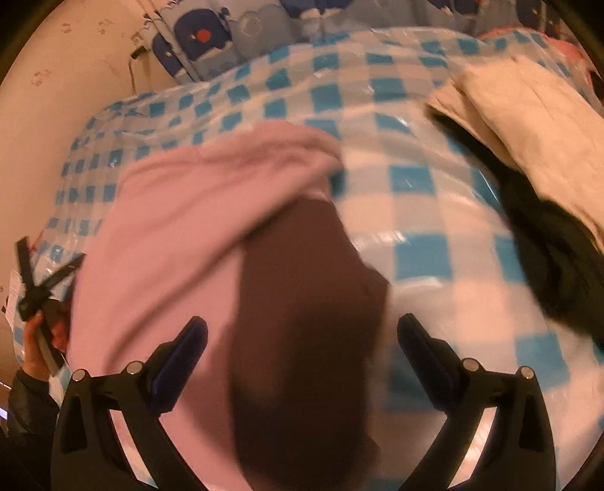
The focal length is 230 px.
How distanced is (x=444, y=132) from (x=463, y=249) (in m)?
0.19

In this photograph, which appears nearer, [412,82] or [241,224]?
[241,224]

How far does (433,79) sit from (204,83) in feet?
2.01

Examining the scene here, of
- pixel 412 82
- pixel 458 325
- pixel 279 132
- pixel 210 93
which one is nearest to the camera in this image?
pixel 458 325

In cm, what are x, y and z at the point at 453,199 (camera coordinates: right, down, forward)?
(16.4, -5.7, 21.0)

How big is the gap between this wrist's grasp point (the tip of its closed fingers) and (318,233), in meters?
0.07

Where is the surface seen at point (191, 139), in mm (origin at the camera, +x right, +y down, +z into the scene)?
(-274, -279, 482)

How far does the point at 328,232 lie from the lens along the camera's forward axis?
0.562 ft

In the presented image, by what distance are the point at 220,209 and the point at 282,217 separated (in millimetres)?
49

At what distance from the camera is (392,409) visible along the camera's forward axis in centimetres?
12.6

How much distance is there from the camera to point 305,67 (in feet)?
1.18

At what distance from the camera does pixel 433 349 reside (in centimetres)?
7.3

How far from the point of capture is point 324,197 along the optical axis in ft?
0.63

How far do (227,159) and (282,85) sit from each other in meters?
0.32

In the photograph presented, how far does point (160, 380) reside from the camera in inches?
2.36

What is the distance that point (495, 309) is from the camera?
138 millimetres

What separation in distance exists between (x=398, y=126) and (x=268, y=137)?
199 mm

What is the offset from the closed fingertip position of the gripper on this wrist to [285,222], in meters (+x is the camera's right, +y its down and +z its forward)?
(-0.014, -0.059, 0.046)

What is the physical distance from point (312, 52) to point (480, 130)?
37.7 cm

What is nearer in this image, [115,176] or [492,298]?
[492,298]

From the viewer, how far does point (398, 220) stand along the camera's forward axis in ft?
0.70

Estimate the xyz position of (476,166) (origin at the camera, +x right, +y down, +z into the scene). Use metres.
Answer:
(0.213, -0.105, 0.213)

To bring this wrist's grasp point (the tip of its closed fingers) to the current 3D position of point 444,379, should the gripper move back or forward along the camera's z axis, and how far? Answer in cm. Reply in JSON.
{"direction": "back", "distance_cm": 6.9}

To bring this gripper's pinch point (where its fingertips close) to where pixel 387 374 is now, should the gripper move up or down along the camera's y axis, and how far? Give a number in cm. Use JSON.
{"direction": "down", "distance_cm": 4.9}

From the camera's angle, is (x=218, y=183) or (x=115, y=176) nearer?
(x=218, y=183)

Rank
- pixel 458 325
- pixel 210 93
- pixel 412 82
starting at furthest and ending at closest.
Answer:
1. pixel 210 93
2. pixel 412 82
3. pixel 458 325

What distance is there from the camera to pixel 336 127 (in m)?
0.30
